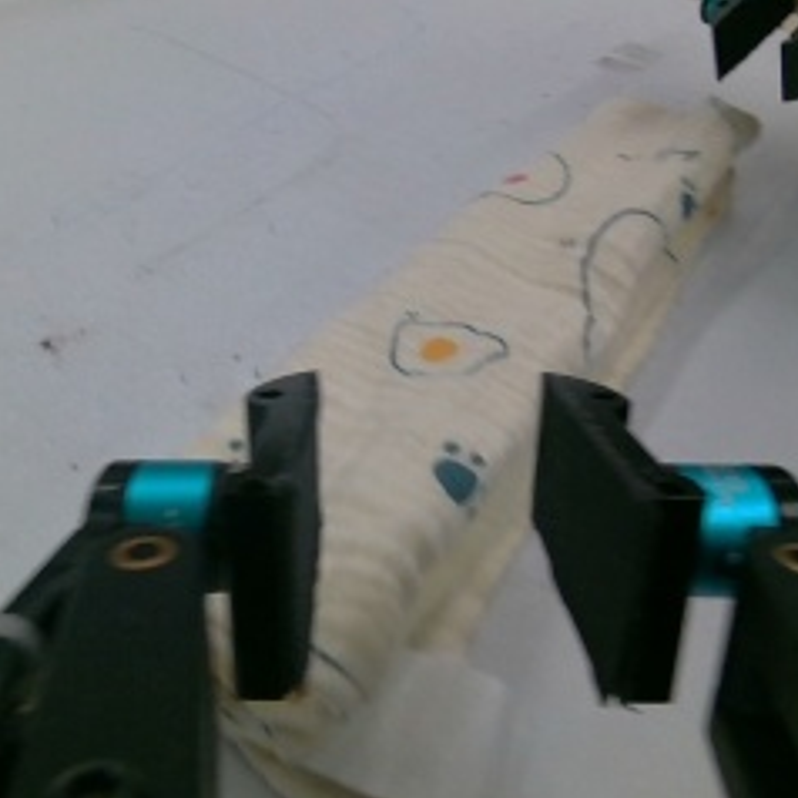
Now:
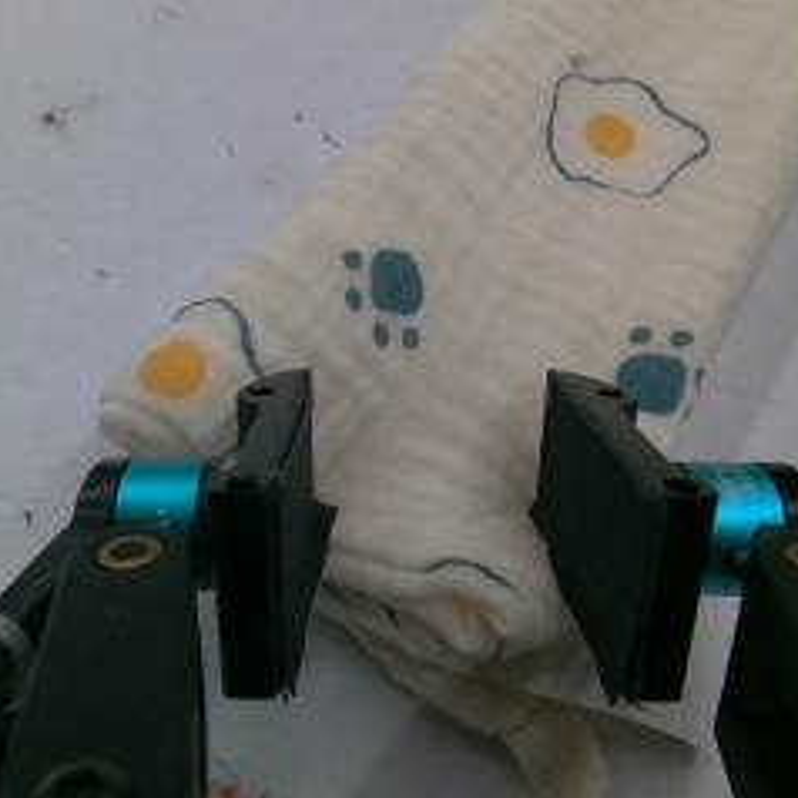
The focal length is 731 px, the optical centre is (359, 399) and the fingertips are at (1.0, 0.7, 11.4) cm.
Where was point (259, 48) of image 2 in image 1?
[213, 301]
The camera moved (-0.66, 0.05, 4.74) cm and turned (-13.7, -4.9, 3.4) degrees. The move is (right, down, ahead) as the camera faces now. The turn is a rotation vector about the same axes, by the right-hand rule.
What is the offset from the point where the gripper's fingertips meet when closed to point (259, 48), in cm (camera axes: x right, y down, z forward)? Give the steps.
Same point in image 1: (213, 301)
Lens distortion: small
Corrected for the turn = (213, 301) rotated by (13.7, 4.9, -3.4) degrees = (259, 124)
Disparity in y = 124 - 48 = 76 px
Pixels from centre = 124 - 399 = -275 px
Depth = (focal length * move down - pixels from centre * move ahead) / disparity = (731 * 0.05 - (-275) * 4.74) / 76 = (36.55 - (-1303.5)) / 76 = 1340.05 / 76 = 17.6 cm
Right of the camera = (x - centre x) * depth / focal length = (259 - 359) * 17.6 / 731 = -2.4 cm
Down from the camera = (y - centre y) * depth / focal length = (48 - 399) * 17.6 / 731 = -8.5 cm
Offset = (right, down, depth) - fingertips = (-2.4, -8.5, 17.6) - (1.0, 0.7, 11.4) = (-3.4, -9.2, 6.2) cm
Would closing now pinch that exact spot? no
